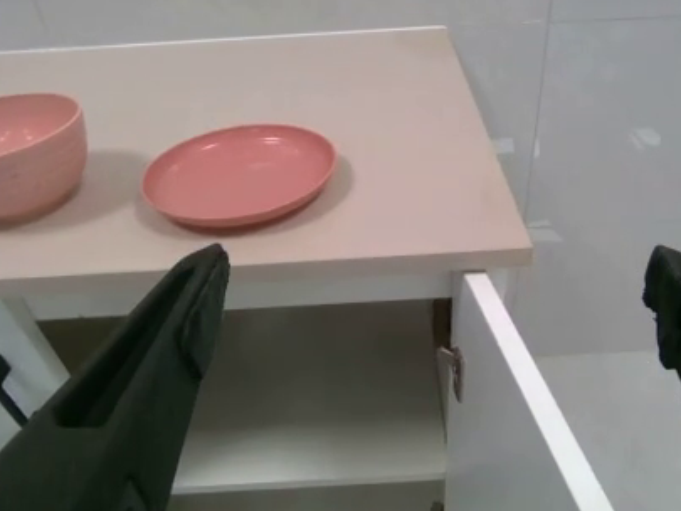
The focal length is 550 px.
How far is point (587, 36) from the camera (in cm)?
87.4
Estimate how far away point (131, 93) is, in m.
0.660
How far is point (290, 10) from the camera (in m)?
0.837
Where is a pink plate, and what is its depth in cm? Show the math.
Position in the image: (239, 175)
Edge pixels: (143, 190), (334, 162)
Size in pixels = √((334 − 143)² + (190 − 162)²) = 193 px
Real size ≈ 16.2 cm
Distance from the camera = focal length × real size / size in pixels = 550 × 16.2 / 193 = 46.2 cm
